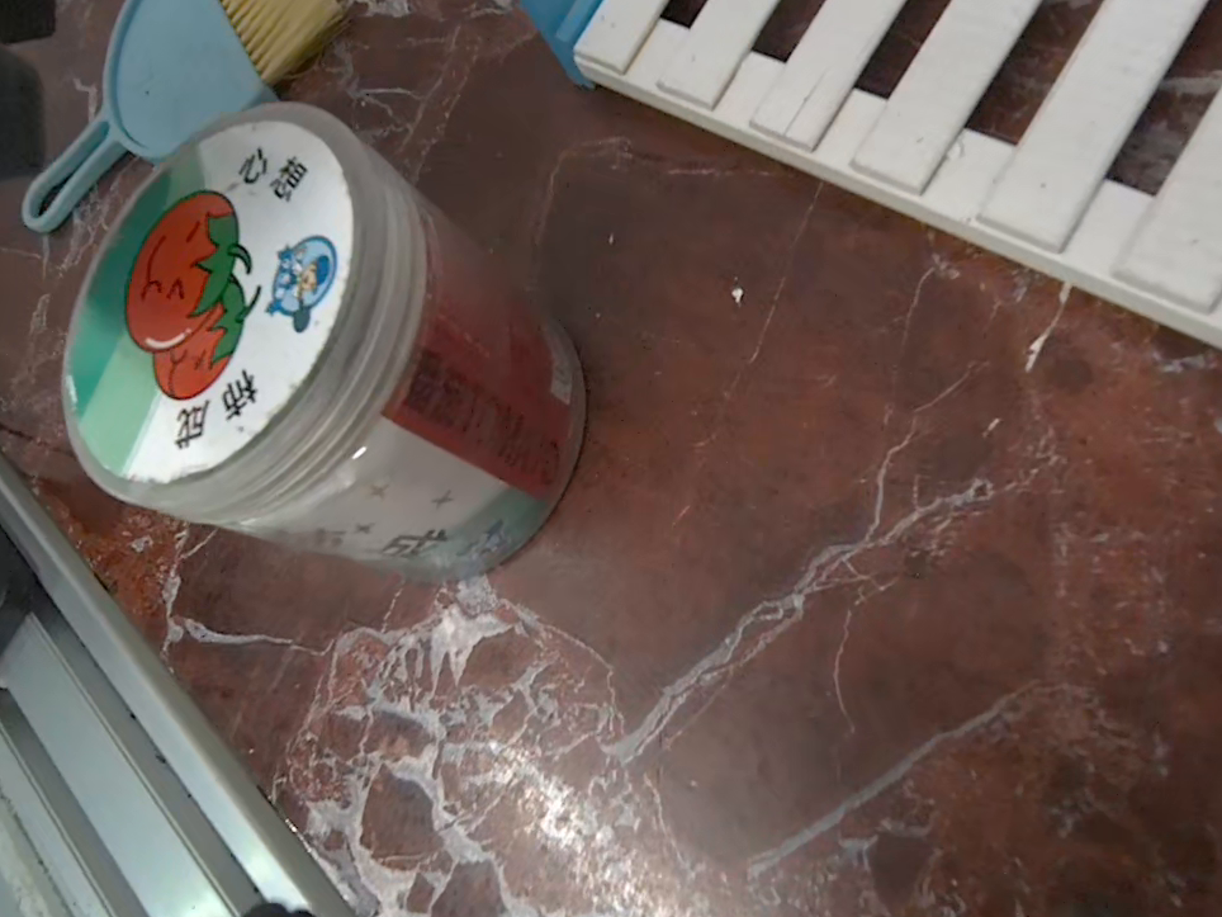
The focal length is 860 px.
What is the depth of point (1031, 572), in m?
0.18
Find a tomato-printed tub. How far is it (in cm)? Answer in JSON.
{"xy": [322, 391], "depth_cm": 15.6}
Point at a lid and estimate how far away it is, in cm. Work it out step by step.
Pixel: (221, 279)
Edges: (124, 480), (302, 124)
Size in the image = √((302 - 124)² + (480 - 124)²) = 398 px
Real size ≈ 7.5 cm
Depth = focal length × real size / size in the image = 860 × 7.5 / 398 = 16.2 cm
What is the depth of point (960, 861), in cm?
17.2
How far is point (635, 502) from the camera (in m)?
0.22
